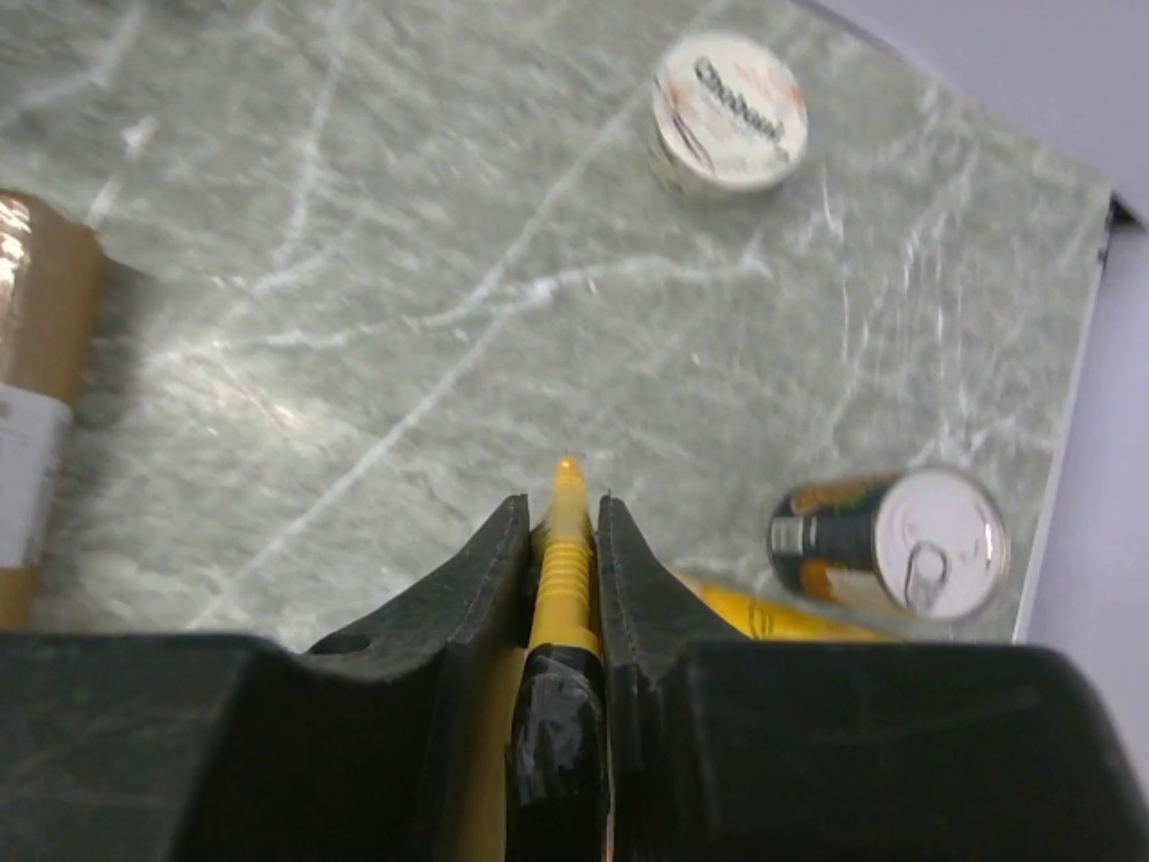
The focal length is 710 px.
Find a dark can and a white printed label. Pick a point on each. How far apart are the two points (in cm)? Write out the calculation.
Dark can: at (916, 539), depth ≈ 32.9 cm
White printed label: at (33, 421), depth ≈ 30.1 cm
Difference in the image plane ≈ 39.7 cm
Depth difference = 32.9 - 30.1 = 2.8 cm
Total distance = √(difference in the image plane² + depth difference²) = √(39.7² + 2.8²) = 39.8 cm
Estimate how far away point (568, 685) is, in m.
0.09
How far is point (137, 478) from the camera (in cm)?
35.5
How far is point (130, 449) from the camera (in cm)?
35.6
